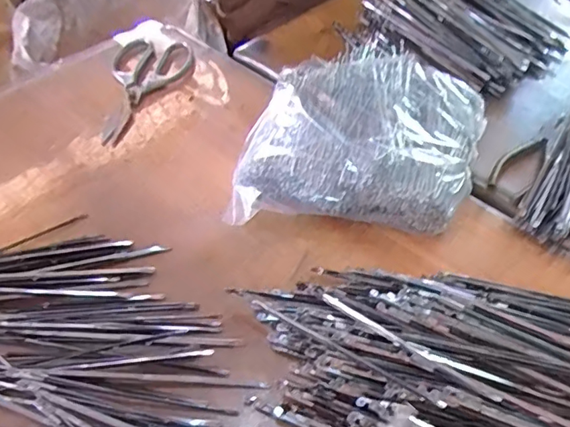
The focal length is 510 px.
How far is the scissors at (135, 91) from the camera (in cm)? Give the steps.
Edge pixels: (101, 141), (193, 53)
Actual size across the view ≈ 15.1 cm
Size in pixels = √((193 - 101)² + (141 - 53)²) = 127 px
Distance from the camera = focal length · actual size / size in pixels = 510 · 15.1 / 127 = 60.6 cm
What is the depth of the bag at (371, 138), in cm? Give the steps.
Edge pixels: (246, 138), (481, 138)
Actual size across the view ≈ 24.2 cm
Size in pixels = 481 - 246 = 235 px
Distance from the camera = focal length · actual size / size in pixels = 510 · 24.2 / 235 = 52.5 cm
